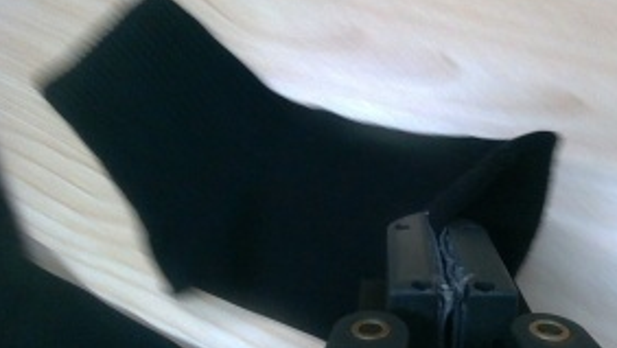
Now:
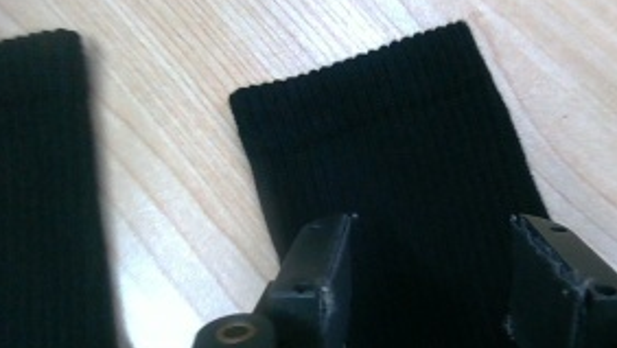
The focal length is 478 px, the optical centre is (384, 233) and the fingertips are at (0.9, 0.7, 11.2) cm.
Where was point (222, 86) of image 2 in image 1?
[23, 70]
